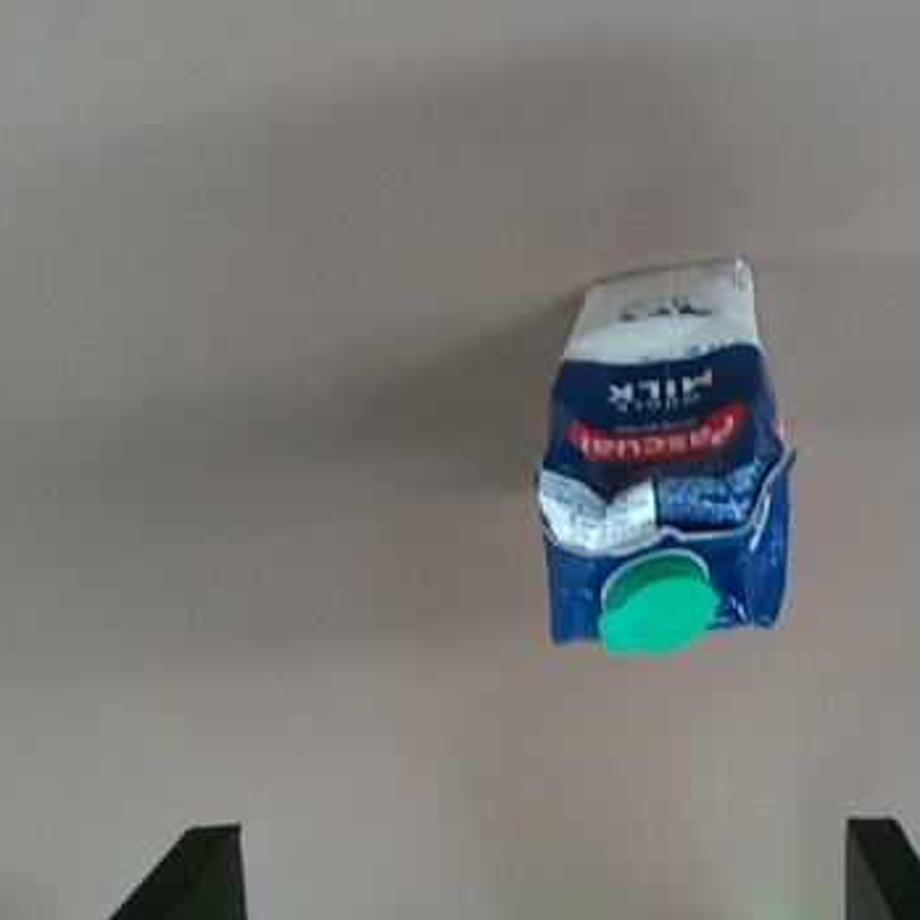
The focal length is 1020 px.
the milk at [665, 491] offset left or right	26 millimeters right
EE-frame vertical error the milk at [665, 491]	39 millimeters up
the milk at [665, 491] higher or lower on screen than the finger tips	higher
